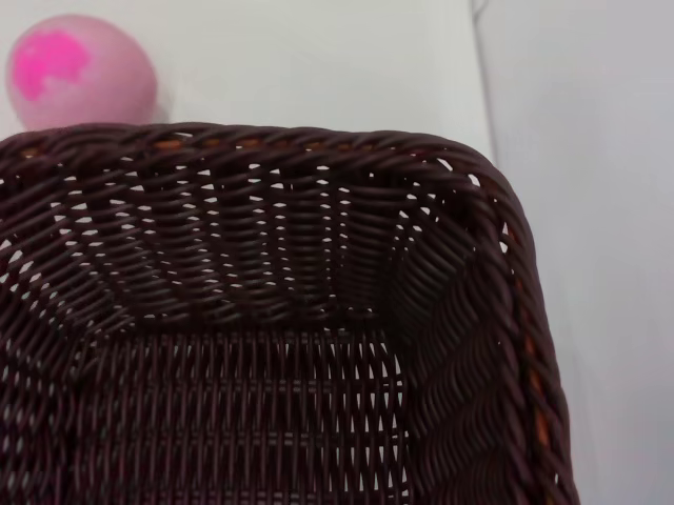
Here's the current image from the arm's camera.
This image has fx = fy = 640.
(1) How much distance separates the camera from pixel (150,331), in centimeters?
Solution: 34.0 centimeters
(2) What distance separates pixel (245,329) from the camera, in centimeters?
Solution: 34.5 centimeters
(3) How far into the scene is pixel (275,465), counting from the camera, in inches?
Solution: 12.4 inches
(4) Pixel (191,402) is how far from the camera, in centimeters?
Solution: 32.4 centimeters
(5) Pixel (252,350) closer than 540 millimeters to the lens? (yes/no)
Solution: yes
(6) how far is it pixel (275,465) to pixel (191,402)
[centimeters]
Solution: 5.3 centimeters
